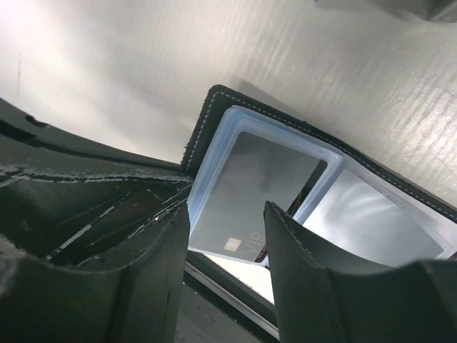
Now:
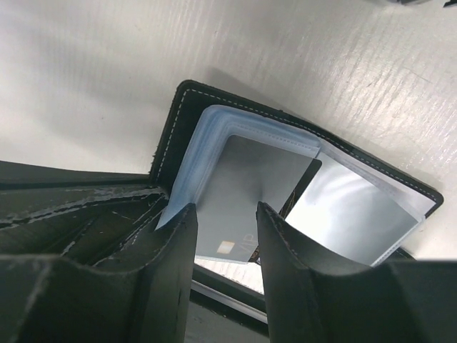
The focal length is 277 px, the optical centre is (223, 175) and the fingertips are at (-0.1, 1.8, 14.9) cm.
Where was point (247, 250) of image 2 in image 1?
[253, 249]
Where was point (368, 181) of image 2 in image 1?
[392, 202]
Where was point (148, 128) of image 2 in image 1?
[184, 127]
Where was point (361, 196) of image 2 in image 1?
[385, 218]
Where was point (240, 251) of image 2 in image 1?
[246, 249]
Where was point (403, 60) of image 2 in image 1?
[437, 78]
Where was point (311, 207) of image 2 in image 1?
[333, 225]
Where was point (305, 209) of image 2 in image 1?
[327, 226]
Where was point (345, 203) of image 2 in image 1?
[368, 224]
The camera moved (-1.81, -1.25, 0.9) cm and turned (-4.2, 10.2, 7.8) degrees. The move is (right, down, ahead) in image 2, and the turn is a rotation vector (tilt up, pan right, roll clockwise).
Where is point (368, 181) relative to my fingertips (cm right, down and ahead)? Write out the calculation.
Same point in image 1: (392, 202)
Lens distortion: small
With the camera's turn undone = (392, 202) rotated by (4.2, -10.2, -7.8) degrees = (331, 162)
Disparity in x = 331 - 368 = -37 px
Pixels from centre = 331 - 223 = 108 px
Depth = (focal length * move right - pixels from centre * move ahead) / disparity = (277 * (-1.81) - 108 * 0.9) / (-37) = (-501.37 - 97.2) / (-37) = -598.57 / (-37) = 16.2 cm
Right of the camera ≈ 8.7 cm
Down from the camera ≈ 0.4 cm
From the fingertips = (right, down, depth) - fingertips = (8.7, 0.4, 16.2) - (-0.1, 1.8, 14.9) = (8.8, -1.4, 1.3) cm
Between the fingers? no
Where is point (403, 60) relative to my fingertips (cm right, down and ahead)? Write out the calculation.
Same point in image 1: (437, 78)
Lens distortion: small
With the camera's turn undone = (437, 78) rotated by (4.2, -10.2, -7.8) degrees = (358, 43)
Disparity in x = 358 - 403 = -45 px
Pixels from centre = 358 - 223 = 135 px
Depth = (focal length * move right - pixels from centre * move ahead) / disparity = (277 * (-1.81) - 135 * 0.9) / (-45) = (-501.37 - 121.5) / (-45) = -622.87 / (-45) = 13.8 cm
Right of the camera ≈ 9.3 cm
Down from the camera ≈ -5.9 cm
From the fingertips = (right, down, depth) - fingertips = (9.3, -5.9, 13.8) - (-0.1, 1.8, 14.9) = (9.4, -7.7, -1.1) cm
Between the fingers? no
